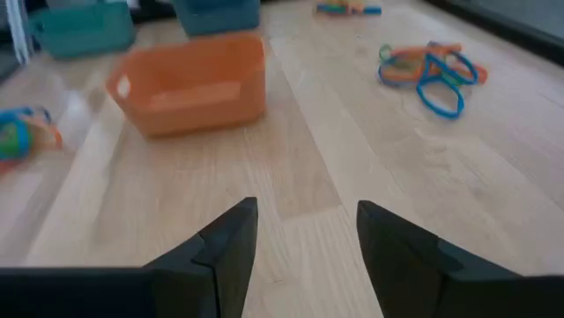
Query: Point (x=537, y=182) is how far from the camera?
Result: around 8.2 inches
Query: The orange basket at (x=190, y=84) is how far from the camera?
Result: around 13.7 inches
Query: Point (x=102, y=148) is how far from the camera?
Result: around 11.5 inches
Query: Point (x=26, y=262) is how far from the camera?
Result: around 8.0 inches
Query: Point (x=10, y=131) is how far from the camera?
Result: around 11.5 inches
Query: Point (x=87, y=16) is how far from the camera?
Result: around 20.9 inches
